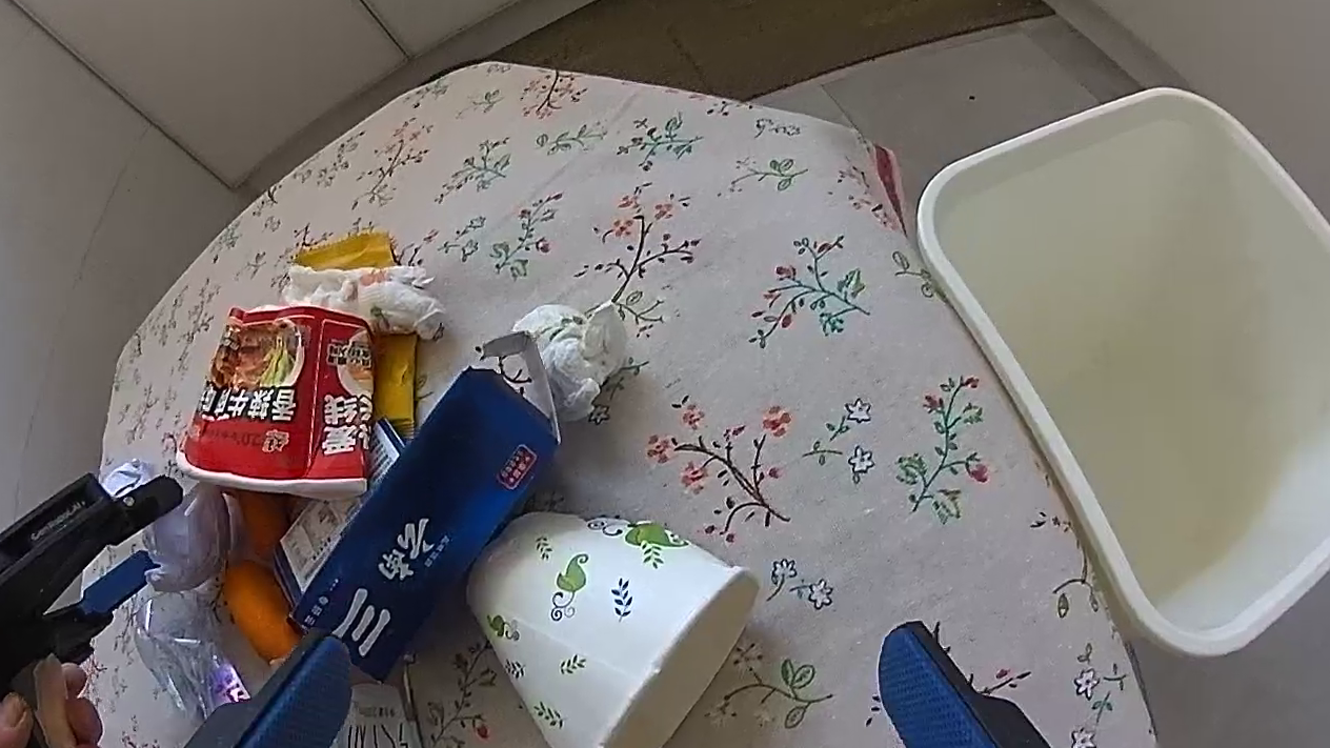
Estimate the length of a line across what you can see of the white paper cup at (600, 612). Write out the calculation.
Actual span ≈ 7.3 cm
Edge pixels: (529, 709), (663, 528)
Span in the image = sqrt((663 - 529)^2 + (709 - 528)^2) = 225 px
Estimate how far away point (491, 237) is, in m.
0.312
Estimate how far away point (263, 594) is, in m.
0.271
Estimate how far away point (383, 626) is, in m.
0.199
